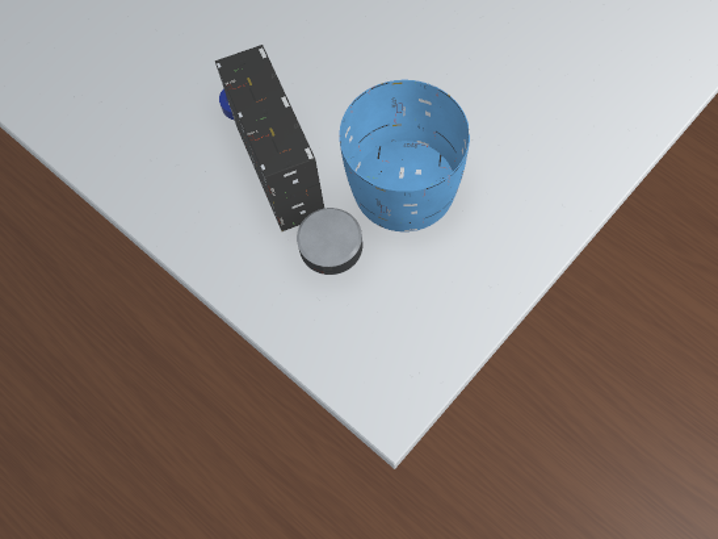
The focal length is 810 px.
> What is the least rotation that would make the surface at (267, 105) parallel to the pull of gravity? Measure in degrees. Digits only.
90
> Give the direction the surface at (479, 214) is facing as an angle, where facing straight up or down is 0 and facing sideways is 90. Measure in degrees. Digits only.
0
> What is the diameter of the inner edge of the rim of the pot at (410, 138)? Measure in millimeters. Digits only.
159
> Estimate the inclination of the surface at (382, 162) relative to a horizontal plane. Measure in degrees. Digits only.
0
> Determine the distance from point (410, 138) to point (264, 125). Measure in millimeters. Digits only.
235
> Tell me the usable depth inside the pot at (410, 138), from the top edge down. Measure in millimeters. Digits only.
124
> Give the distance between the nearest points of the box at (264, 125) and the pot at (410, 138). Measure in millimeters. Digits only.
35
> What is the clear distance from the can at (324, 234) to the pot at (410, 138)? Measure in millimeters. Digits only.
17
